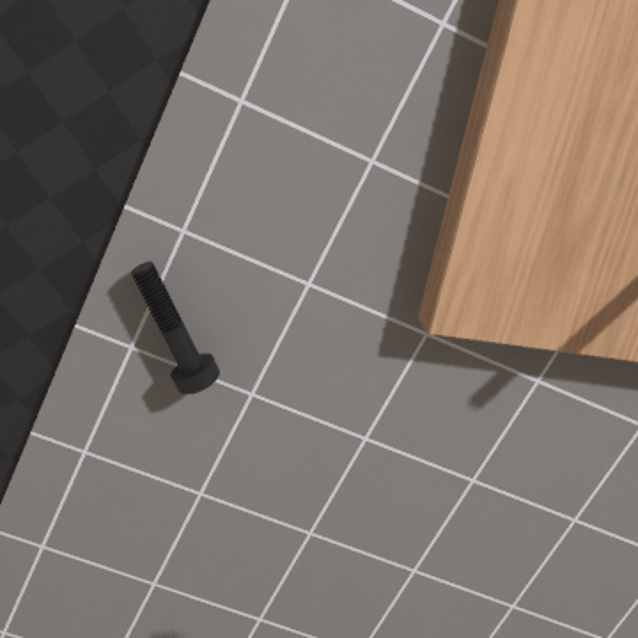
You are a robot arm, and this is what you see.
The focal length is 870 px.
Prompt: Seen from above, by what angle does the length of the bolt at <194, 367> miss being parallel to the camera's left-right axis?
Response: 69 degrees

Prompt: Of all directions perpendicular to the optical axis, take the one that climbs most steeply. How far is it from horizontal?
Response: 24 degrees

